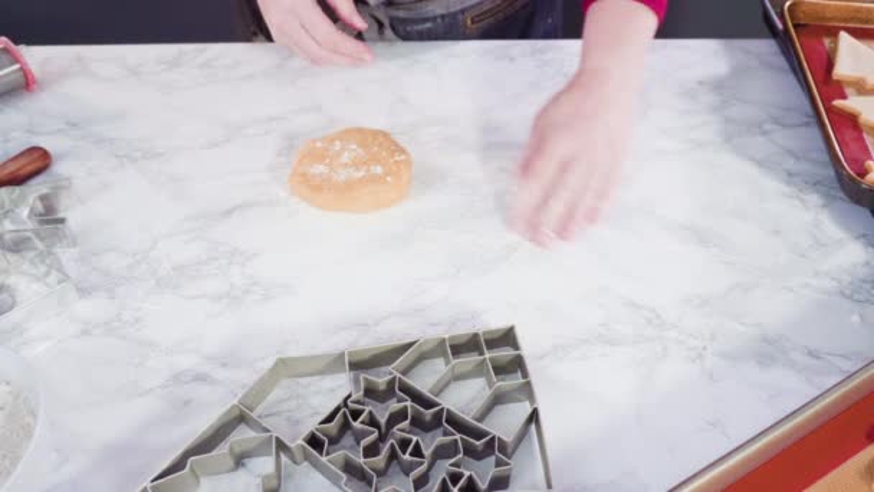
the ball of cookie dough estimated length (meters) ... 0.13
depth reading for the ball of cookie dough (meters) ... 1.24
